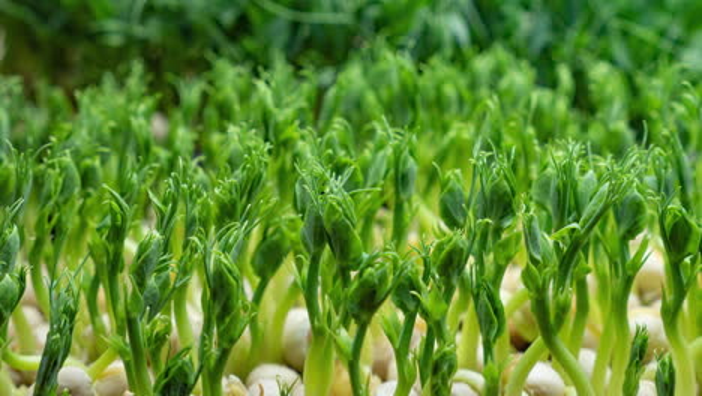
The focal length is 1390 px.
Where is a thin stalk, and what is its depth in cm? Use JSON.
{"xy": [255, 327], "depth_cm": 17.1}
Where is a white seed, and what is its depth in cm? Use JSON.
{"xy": [296, 338], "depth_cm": 17.6}
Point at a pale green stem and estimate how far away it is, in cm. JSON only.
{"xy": [468, 341], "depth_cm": 17.2}
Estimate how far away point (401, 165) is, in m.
0.176
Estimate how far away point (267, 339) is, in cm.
17.7
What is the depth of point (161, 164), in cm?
19.6
